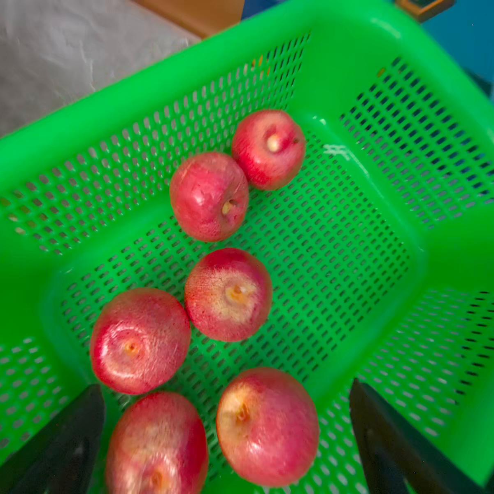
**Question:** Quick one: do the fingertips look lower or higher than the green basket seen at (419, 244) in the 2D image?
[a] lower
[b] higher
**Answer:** [a] lower

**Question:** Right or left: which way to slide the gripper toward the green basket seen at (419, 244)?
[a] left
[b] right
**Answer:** [b] right

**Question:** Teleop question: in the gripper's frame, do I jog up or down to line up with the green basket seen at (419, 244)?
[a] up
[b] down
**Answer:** [b] down

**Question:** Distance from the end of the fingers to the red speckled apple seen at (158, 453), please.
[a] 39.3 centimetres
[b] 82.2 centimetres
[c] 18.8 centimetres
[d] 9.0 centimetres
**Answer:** [d] 9.0 centimetres

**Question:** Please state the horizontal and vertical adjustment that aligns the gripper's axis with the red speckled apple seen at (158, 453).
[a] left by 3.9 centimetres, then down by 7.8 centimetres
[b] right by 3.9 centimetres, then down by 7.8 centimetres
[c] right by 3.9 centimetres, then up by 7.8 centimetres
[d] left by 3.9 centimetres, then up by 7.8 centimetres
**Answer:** [a] left by 3.9 centimetres, then down by 7.8 centimetres

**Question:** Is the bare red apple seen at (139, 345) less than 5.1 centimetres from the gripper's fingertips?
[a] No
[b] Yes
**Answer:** [a] No

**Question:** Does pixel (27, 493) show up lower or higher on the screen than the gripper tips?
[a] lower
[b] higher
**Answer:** [a] lower

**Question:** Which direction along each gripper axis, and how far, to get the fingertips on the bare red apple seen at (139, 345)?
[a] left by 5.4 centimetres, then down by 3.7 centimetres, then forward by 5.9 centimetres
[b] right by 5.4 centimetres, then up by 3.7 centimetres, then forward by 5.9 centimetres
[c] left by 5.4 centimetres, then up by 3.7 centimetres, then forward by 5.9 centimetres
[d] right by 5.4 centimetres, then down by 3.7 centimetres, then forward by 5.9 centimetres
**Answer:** [a] left by 5.4 centimetres, then down by 3.7 centimetres, then forward by 5.9 centimetres

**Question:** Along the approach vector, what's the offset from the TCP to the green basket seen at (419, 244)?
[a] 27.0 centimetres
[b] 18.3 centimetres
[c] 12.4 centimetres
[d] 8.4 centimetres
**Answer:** [b] 18.3 centimetres

